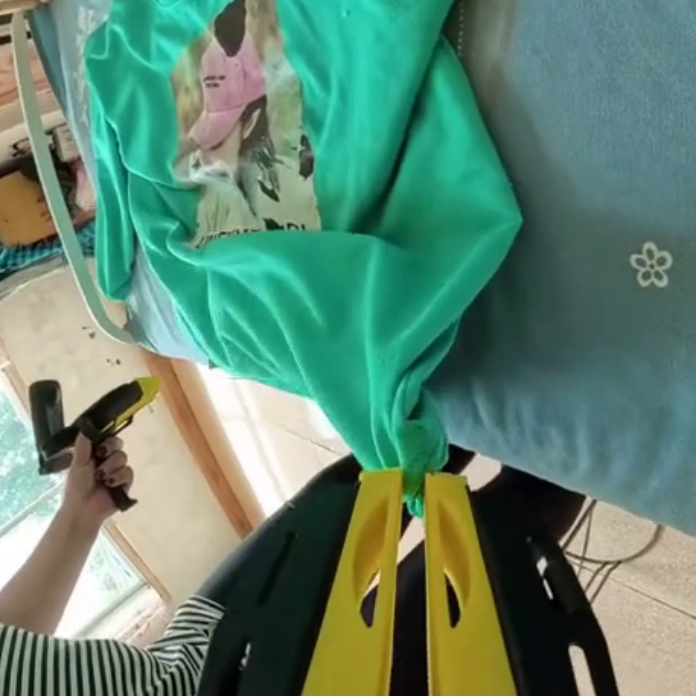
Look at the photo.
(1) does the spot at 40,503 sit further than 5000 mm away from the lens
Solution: No.
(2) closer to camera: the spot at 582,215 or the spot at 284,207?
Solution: I'd say the spot at 582,215.
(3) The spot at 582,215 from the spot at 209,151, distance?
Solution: It's about 385 mm.
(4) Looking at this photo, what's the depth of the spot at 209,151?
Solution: It's 450 mm away.
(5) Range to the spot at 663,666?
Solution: Close to 804 mm.
